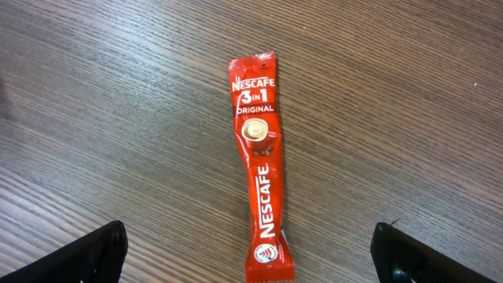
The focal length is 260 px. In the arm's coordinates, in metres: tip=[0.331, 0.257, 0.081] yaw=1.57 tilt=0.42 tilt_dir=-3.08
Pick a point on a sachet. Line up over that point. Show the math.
Sachet: pixel (257, 170)
Where the gripper would land: (252, 192)
Gap right in the image ~ 0.003 m
Gap up in the image ~ 0.015 m
Image right, in the arm's axes = (cos(yaw), sin(yaw)) = (cos(1.57), sin(1.57)) = (0.001, 1.000)
Image up, in the arm's axes = (-sin(yaw), cos(yaw)) = (-1.000, 0.001)
Move = gap right * image right + gap up * image up = 0.003 * (0.001, 1.000) + 0.015 * (-1.000, 0.001) = (-0.015, 0.003) m
Goal = tip + move = (0.331, 0.257) + (-0.015, 0.003) = (0.316, 0.260) m
Distance to move = sqrt((-0.015)**2 + 0.003**2) = 0.015 m
Lined up already (within 0.02 m)? 0.015 < 0.02, so yes
